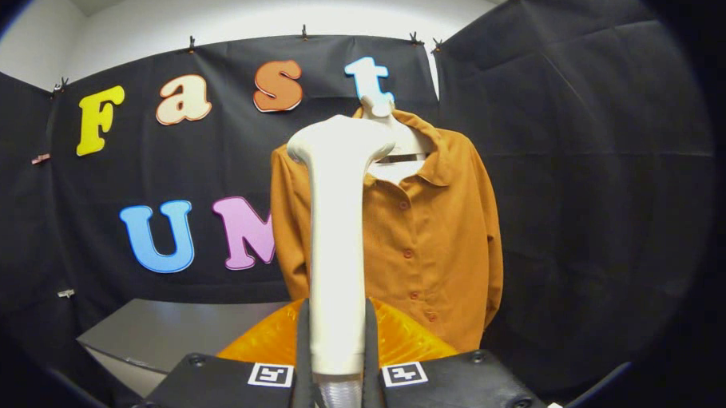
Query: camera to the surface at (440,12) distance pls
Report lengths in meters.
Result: About 1.195 m.
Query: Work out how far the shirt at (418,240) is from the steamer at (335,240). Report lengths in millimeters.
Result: About 342 mm.
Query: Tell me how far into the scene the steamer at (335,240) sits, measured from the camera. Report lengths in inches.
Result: About 5.3 in.
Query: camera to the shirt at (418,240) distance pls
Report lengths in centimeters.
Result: About 45.3 cm.
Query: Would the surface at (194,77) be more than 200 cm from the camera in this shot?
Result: No.
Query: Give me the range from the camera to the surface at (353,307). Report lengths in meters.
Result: About 0.118 m.
